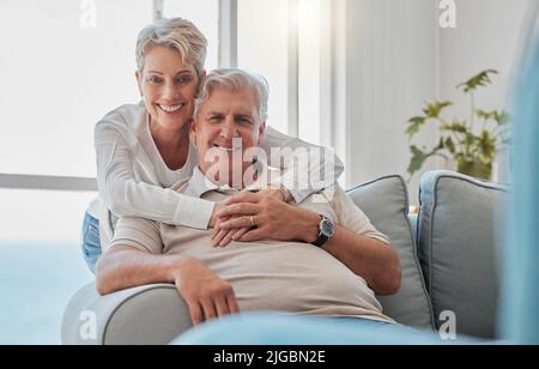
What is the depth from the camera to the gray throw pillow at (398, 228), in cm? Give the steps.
Edges: (375, 178), (419, 328)
Real size across the line of sight ~ 33.6 cm
Apparent size = sqrt((419 - 375)**2 + (328 - 178)**2) = 156 px
Focal length ~ 1310 px
Distance from the camera = focal length * real size / apparent size = 1310 * 33.6 / 156 = 282.2 cm
